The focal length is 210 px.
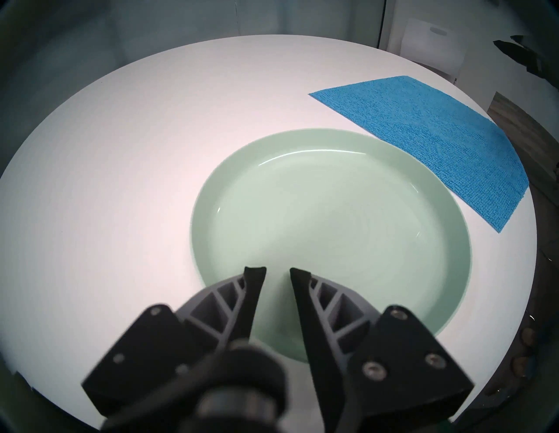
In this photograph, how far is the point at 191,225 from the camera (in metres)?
0.135

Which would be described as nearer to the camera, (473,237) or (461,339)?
(461,339)

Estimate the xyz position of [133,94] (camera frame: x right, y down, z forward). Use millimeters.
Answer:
(-260, -217, 335)

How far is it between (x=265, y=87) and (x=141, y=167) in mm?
219

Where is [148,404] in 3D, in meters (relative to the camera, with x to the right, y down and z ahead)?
(-0.030, 0.043, 0.038)

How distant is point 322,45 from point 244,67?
9.95 inches

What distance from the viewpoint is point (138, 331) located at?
0.202ft

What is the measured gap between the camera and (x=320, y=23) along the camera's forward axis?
981 mm

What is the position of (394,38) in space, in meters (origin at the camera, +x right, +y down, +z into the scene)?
(0.895, -1.364, 1.361)

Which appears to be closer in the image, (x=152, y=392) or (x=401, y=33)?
(x=152, y=392)

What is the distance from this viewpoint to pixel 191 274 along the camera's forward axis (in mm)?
131

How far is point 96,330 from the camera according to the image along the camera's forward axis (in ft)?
0.350

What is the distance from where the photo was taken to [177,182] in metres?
0.186

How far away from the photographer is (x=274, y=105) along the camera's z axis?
271 mm

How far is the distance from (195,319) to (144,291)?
7.4 cm

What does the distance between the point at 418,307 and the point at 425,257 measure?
35 mm

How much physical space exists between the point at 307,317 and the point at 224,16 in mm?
1005

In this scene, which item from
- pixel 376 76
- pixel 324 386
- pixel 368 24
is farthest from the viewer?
pixel 368 24

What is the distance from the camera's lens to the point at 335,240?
0.473 feet

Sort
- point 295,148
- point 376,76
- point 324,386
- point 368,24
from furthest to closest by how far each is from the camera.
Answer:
point 368,24
point 376,76
point 295,148
point 324,386

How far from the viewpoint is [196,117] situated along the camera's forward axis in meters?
0.259

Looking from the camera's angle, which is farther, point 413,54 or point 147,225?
point 413,54

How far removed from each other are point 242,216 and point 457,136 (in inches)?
10.82
